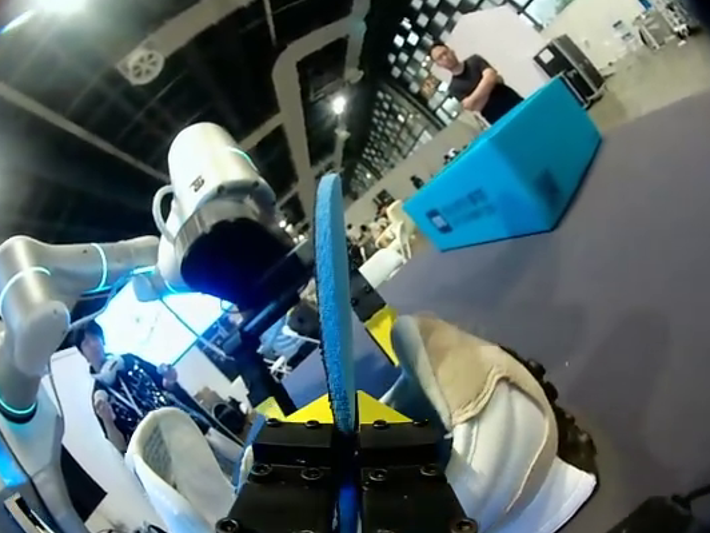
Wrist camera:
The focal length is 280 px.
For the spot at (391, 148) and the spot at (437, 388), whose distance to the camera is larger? The spot at (391, 148)
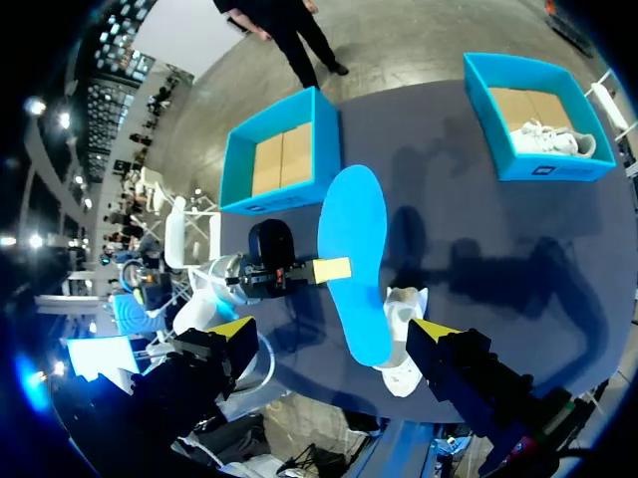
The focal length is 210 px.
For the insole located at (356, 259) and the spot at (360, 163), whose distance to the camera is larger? The spot at (360, 163)
